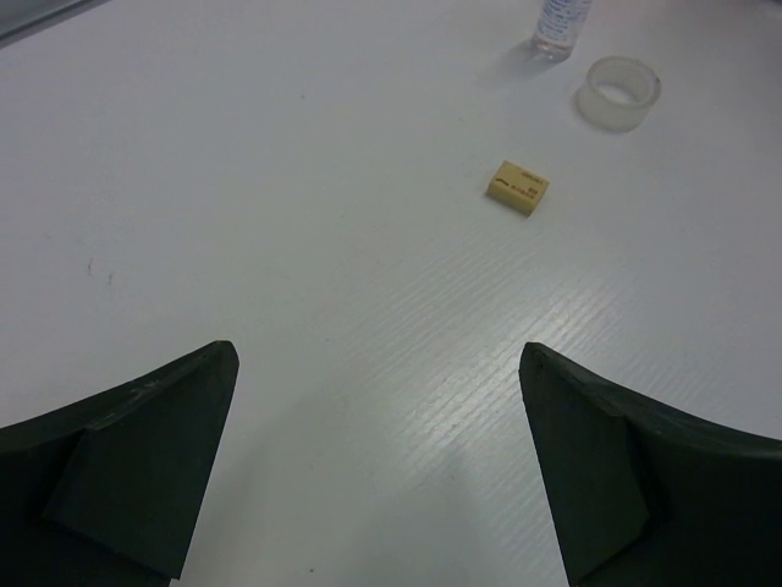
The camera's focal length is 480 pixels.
Give your best guess for how wide the tan eraser is.
1: 13 centimeters
2: 8 centimeters
3: 3 centimeters
4: 5 centimeters
3
Give the depth of the tan eraser relative to the camera.
1: 14 centimeters
2: 29 centimeters
3: 62 centimeters
2
Along the viewing direction, how far away is the small bottle?
1: 246 centimeters
2: 125 centimeters
3: 33 centimeters
4: 64 centimeters
3
How far does the small bottle at column 563, row 17 sit from the tan eraser at column 515, row 186?
1: 23 centimeters
2: 14 centimeters
3: 8 centimeters
2
